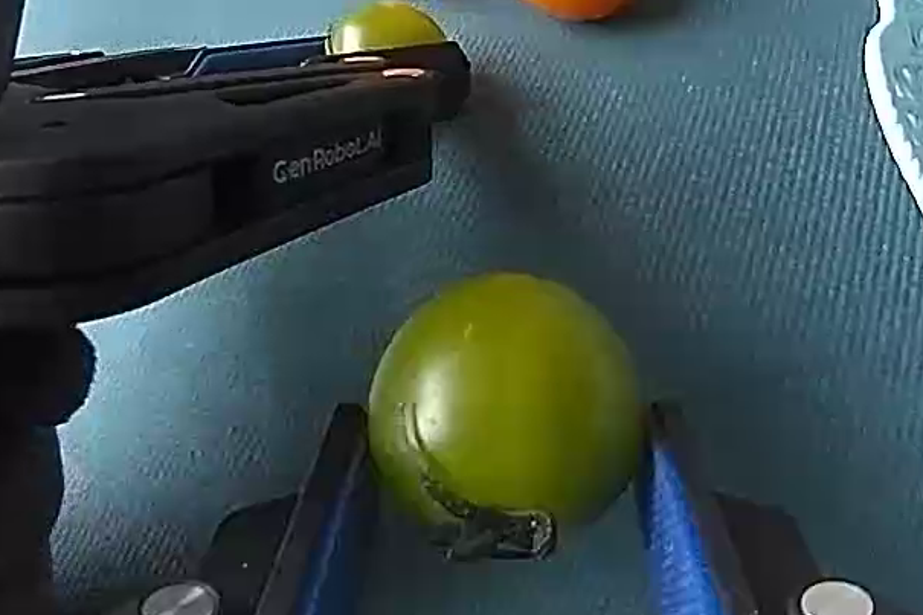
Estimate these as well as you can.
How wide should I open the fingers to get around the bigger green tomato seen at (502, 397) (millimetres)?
32

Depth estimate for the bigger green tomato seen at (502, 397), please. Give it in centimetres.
10.2

